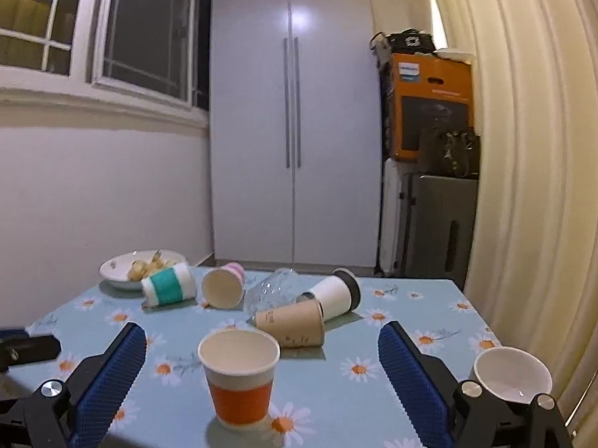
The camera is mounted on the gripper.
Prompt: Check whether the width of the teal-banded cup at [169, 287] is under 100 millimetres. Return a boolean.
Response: True

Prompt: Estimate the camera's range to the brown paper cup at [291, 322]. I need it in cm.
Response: Somewhere near 39.6 centimetres.

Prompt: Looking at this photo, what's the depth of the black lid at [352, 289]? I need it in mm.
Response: About 481 millimetres.

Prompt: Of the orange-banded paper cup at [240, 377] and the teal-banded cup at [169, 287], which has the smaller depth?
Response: The orange-banded paper cup, by the look of it.

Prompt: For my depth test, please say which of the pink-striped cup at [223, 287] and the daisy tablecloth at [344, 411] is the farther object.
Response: I think the pink-striped cup.

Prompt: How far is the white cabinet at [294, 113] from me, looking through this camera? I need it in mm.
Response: Maybe 1631 millimetres.

